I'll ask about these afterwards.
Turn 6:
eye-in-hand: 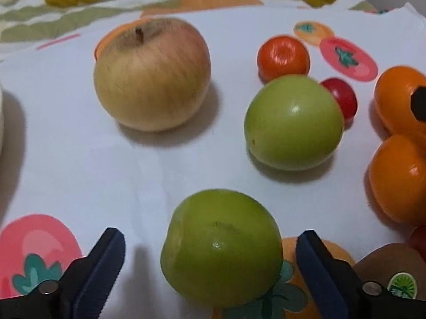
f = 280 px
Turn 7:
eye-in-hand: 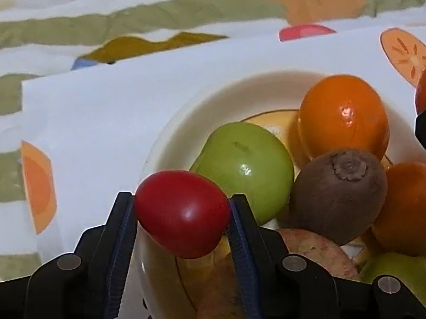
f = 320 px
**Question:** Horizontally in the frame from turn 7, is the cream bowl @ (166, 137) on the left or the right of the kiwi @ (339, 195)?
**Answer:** left

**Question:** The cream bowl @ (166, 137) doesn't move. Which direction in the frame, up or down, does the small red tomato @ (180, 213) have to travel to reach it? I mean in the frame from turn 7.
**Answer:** up

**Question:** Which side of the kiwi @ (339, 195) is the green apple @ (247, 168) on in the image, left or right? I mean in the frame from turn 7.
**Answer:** left

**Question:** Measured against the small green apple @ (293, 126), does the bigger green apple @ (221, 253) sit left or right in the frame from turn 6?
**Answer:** left

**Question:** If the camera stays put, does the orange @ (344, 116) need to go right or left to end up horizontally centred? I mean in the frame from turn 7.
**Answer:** left

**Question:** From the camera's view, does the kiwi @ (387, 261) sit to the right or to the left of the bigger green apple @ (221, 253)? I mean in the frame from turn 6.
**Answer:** right

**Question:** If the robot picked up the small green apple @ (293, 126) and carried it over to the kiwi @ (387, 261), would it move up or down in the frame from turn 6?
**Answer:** down

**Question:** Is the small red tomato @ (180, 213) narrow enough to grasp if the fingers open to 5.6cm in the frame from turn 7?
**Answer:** yes

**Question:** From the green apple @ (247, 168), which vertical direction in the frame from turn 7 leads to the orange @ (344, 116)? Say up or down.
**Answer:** up

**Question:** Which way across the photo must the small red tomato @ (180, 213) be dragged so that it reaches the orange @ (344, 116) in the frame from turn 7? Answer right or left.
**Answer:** right

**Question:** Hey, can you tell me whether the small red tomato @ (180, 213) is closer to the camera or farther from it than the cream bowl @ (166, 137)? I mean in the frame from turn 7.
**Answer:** closer

